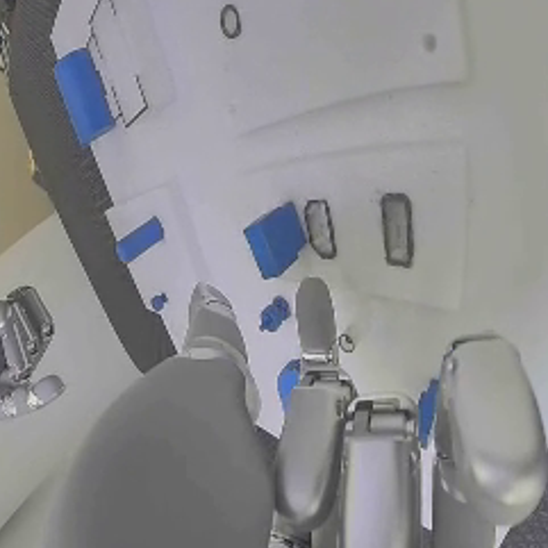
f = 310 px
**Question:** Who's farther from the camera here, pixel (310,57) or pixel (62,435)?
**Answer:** pixel (62,435)

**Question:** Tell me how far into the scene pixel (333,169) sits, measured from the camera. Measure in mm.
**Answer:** 124

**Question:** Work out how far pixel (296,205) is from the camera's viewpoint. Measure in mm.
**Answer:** 146

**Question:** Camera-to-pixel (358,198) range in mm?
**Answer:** 122

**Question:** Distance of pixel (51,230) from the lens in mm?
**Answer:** 1238

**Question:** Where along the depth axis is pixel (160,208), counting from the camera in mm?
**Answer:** 224

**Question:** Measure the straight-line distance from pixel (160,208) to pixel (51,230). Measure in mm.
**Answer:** 1397

